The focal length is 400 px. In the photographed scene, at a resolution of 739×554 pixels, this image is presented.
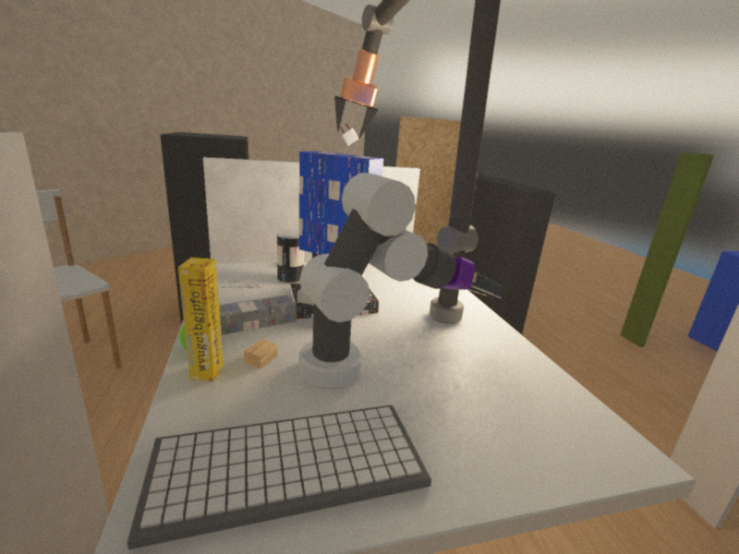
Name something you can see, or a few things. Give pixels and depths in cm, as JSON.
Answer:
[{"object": "block", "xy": [260, 354], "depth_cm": 63.3}, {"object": "can", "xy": [289, 257], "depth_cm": 94.6}, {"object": "box", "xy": [201, 318], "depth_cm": 55.8}, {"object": "keyboard", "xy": [272, 472], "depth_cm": 43.1}]

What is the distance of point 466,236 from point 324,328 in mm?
357

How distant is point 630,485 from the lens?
18.52 inches

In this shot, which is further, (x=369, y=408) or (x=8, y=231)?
(x=8, y=231)

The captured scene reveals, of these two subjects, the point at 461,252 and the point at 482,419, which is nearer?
the point at 482,419

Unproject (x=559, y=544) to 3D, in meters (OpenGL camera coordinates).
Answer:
(0.631, -0.888, -1.312)

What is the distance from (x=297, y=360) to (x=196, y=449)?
0.765 ft

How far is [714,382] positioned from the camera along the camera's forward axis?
4.573 ft

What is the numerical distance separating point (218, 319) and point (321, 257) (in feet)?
0.594

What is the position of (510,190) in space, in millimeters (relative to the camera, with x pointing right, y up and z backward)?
(616, 378, -1727)

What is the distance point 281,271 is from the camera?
3.162 ft

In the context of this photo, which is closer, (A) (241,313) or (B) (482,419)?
(B) (482,419)

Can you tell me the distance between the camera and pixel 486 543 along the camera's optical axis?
129.7 centimetres

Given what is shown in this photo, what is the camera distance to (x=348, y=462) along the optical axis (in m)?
0.451

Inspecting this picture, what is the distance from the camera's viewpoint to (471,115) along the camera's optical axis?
0.707 m

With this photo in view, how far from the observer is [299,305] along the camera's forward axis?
0.799 m

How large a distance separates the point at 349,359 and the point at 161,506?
0.994 ft

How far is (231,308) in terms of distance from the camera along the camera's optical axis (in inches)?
29.13
